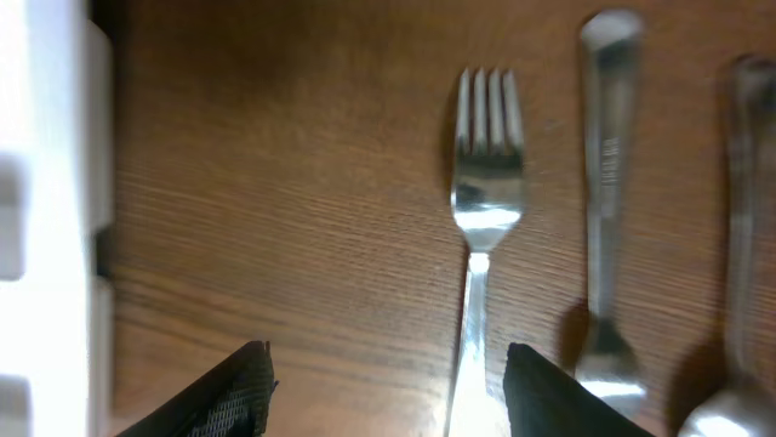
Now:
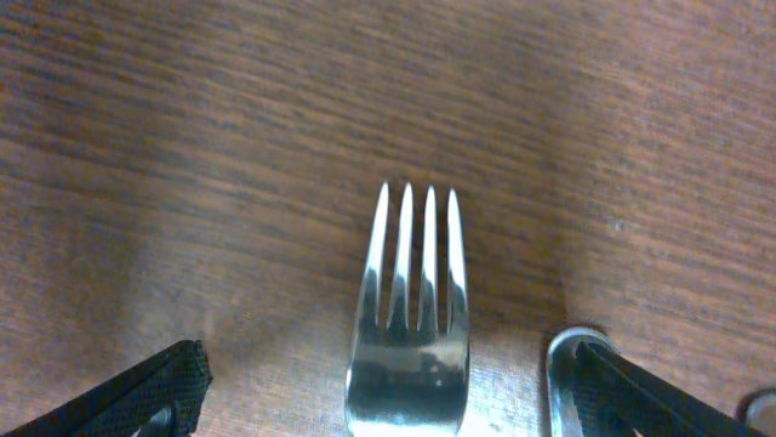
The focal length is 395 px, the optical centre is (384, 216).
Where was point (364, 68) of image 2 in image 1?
out of view
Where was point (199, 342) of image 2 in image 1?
on the gripper
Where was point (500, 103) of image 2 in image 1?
out of view
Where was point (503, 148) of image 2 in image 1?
out of view
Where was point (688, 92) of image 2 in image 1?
out of view
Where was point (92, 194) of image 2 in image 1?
out of view
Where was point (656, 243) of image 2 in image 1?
out of view
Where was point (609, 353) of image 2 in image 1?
on the gripper
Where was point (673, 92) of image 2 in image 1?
out of view
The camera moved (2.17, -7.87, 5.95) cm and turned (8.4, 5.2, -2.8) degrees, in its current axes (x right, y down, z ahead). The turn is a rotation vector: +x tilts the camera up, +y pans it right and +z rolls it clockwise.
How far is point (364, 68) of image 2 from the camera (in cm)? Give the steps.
In image 1: out of view, so can't triangulate
Depth ≈ 9.8 cm
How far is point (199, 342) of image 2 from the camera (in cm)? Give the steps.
In image 1: it moves with the camera, so can't triangulate
Depth ≈ 9.8 cm
